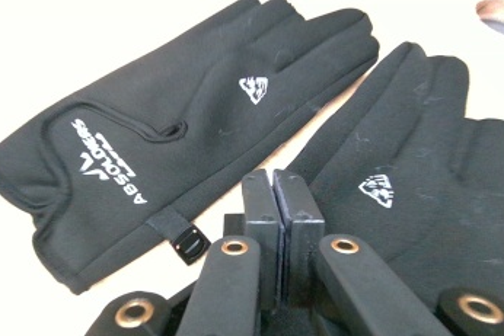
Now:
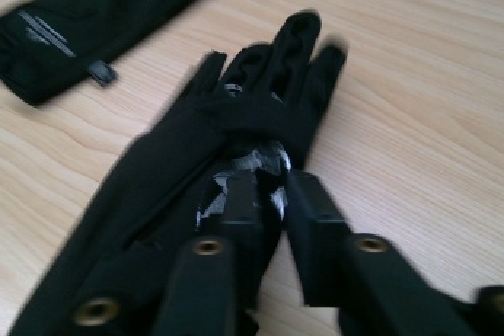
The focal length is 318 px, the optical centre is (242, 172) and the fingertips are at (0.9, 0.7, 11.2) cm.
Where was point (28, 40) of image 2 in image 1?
[82, 176]
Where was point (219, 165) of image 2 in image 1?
out of view
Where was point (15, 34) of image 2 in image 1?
[64, 164]
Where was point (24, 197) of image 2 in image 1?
out of view
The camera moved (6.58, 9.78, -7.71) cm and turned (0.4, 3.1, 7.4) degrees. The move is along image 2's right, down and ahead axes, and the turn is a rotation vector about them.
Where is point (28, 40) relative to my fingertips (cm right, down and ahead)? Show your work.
Match in image 1: (82, 176)
Lens distortion: small
Corrected for the turn = (82, 176) rotated by (-0.4, -3.1, -7.4) degrees = (62, 201)
Parallax in y = 201 − 40 = 161 px
Pixels from centre = 201 − 172 = 29 px
Depth = (focal length × move down − pixels from centre × move ahead) / parallax = (318 × 9.78 − 29 × (-7.71)) / 161 = (3110.04 − (-223.59)) / 161 = 3333.63 / 161 = 20.7 cm
Right of the camera ≈ -14.1 cm
Down from the camera ≈ -8.8 cm
From the fingertips = (right, down, depth) − fingertips = (-14.1, -8.8, 20.7) − (0.9, 0.7, 11.2) = (-15.0, -9.5, 9.5) cm
Between the fingers? no
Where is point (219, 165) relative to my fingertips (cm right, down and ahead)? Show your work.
Match in image 1: out of view, so can't triangulate
Depth by eye ≈ 13.7 cm
Right of the camera = (x − centre x) × depth / focal length = (219 − 242) × 13.7 / 318 = -1.0 cm
Down from the camera = (y − centre y) × depth / focal length = (165 − 172) × 13.7 / 318 = -0.3 cm
From the fingertips = (right, down, depth) − fingertips = (-1.0, -0.3, 13.7) − (0.9, 0.7, 11.2) = (-1.9, -1.0, 2.5) cm
Between the fingers? no
